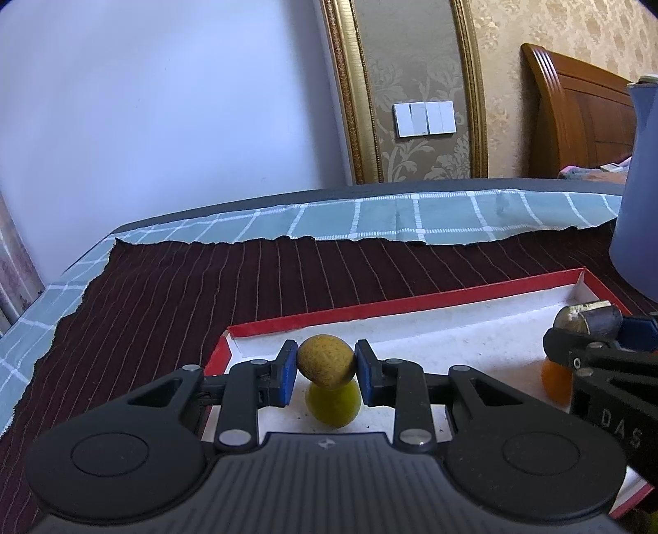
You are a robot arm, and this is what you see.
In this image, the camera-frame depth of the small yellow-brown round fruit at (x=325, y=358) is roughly 13.4 cm.
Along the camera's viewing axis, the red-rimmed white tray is 21.5 cm out.
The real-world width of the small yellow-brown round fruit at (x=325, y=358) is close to 2.8 cm.
